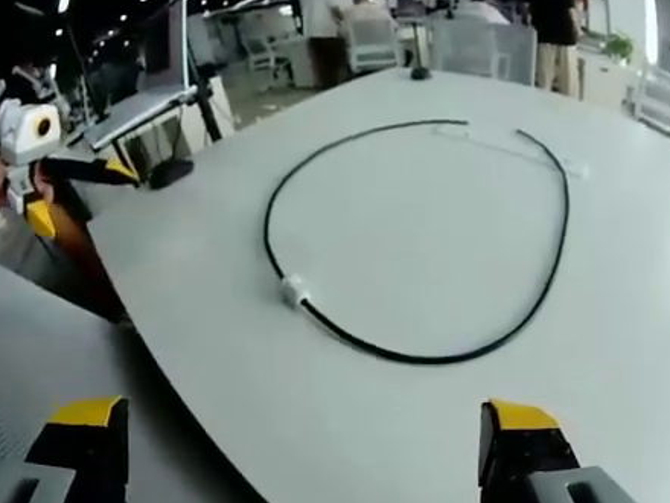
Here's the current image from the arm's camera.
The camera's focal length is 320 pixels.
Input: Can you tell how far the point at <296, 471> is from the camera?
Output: 7.4 in.
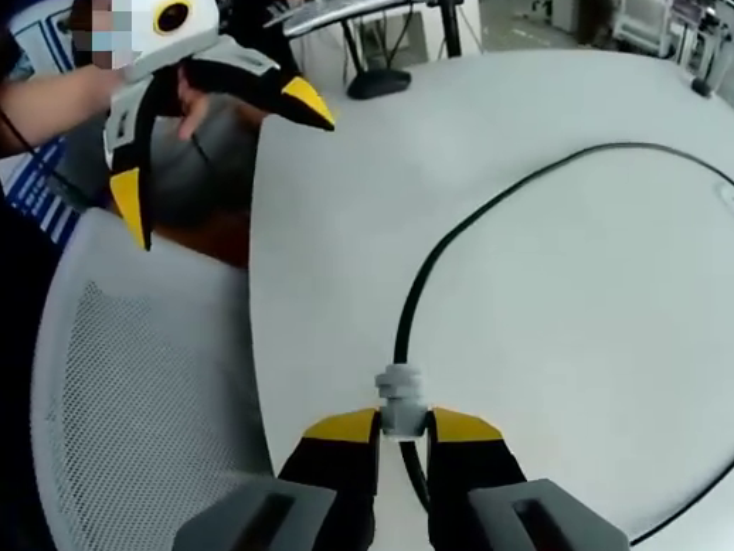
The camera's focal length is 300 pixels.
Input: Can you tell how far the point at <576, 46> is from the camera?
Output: 74.5 in.
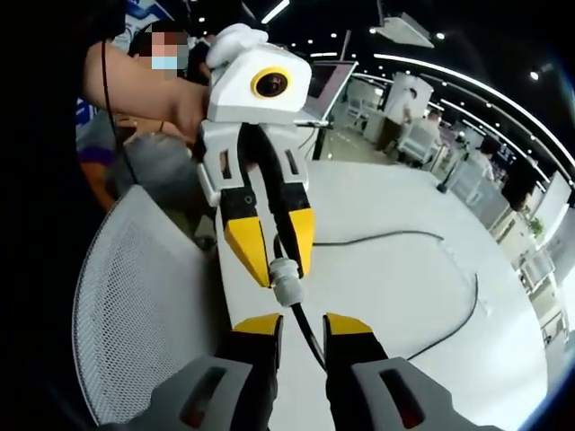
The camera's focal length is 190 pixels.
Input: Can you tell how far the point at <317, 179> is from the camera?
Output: 22.4 in.
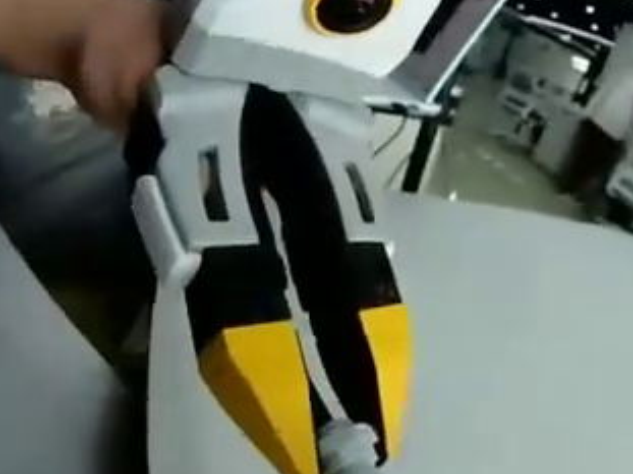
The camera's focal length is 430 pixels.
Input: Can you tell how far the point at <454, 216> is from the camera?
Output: 25.5 in.
